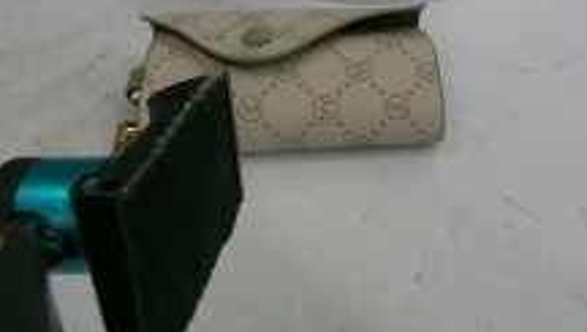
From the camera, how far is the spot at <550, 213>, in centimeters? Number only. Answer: 18.4
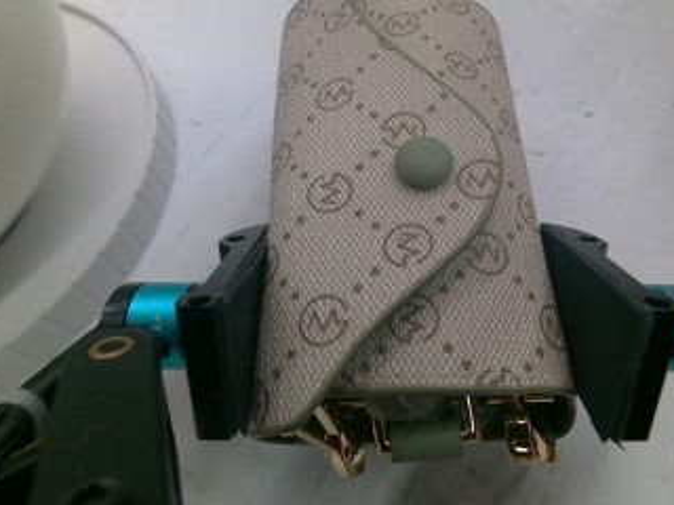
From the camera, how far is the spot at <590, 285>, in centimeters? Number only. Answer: 7.2
